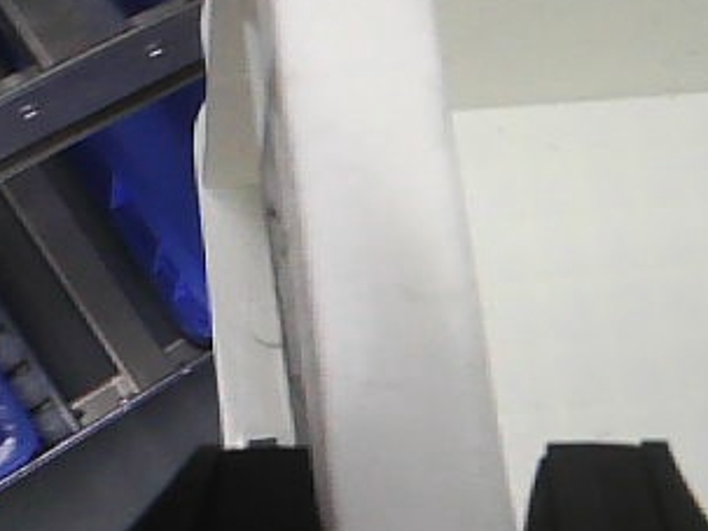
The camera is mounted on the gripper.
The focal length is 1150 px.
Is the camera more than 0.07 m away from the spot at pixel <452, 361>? yes
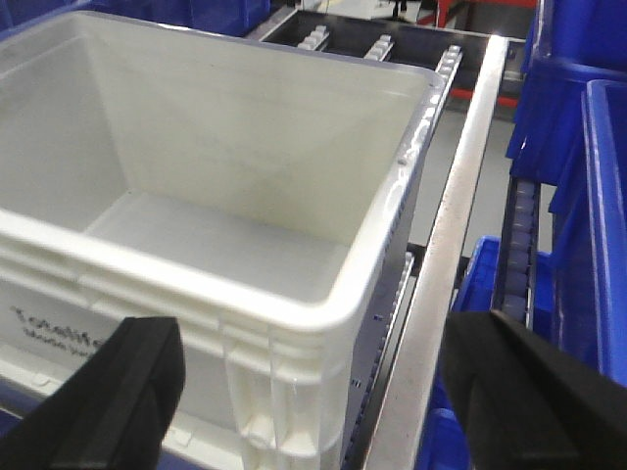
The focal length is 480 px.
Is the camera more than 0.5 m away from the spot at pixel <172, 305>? no
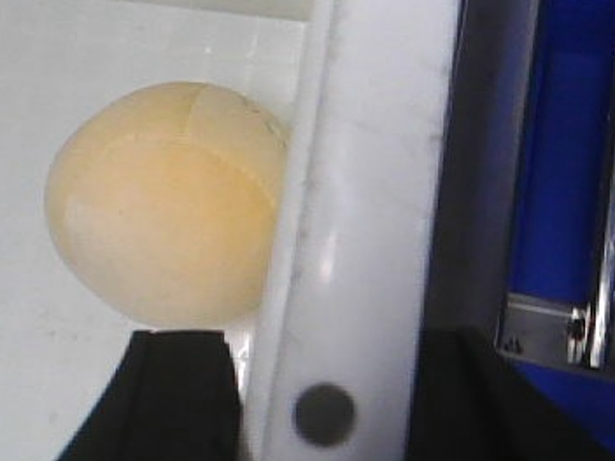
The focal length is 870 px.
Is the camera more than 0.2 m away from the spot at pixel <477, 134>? yes
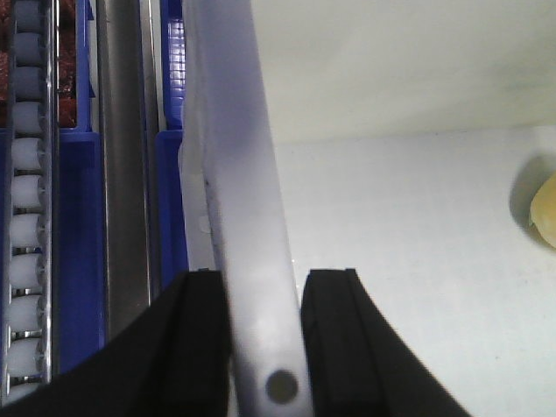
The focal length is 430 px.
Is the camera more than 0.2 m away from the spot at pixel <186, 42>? no
